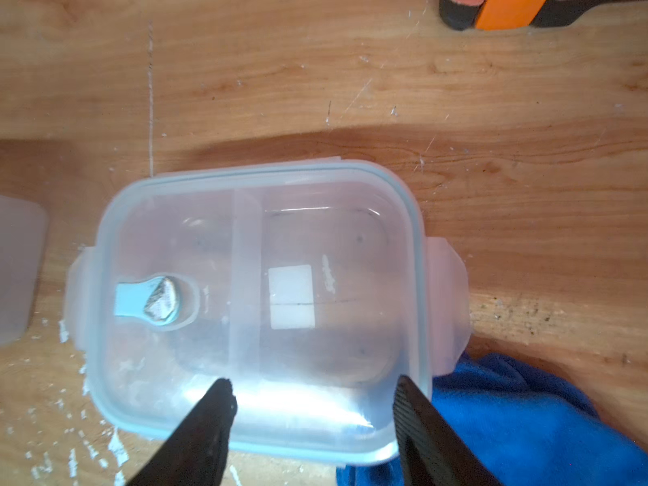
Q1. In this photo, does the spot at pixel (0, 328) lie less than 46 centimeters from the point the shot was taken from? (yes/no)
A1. Yes

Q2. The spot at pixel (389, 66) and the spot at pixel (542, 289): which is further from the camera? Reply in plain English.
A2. Looking at the spot at pixel (389, 66) and the spot at pixel (542, 289), the one further back is the spot at pixel (389, 66).

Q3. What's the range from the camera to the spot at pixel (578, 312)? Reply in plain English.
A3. Judging by eye, the spot at pixel (578, 312) is 18.0 centimeters from the camera.

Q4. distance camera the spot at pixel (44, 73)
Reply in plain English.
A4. Judging by eye, the spot at pixel (44, 73) is 28.2 centimeters from the camera.

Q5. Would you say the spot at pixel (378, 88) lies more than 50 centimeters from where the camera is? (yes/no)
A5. No

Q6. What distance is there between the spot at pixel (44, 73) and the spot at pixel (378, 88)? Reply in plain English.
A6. Measured in 3D, the distance from the spot at pixel (44, 73) to the spot at pixel (378, 88) is 36.0 centimeters.

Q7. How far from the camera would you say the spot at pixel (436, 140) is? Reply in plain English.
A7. The spot at pixel (436, 140) appears at a camera distance of 20.5 centimeters.

